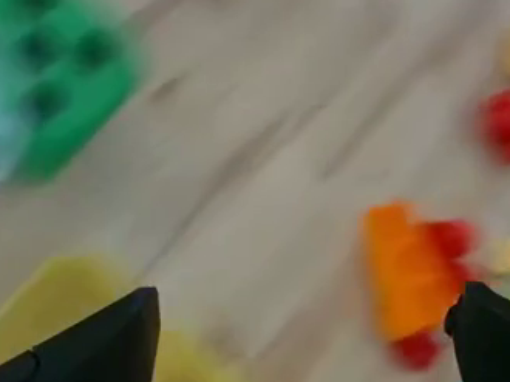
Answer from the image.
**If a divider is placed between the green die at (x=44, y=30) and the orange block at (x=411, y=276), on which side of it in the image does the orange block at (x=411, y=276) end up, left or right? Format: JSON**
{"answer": "right"}

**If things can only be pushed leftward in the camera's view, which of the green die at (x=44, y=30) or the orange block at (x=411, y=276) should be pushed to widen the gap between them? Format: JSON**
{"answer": "the green die"}

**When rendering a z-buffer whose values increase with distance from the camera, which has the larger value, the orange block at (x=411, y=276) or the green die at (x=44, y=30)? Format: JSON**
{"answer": "the orange block"}

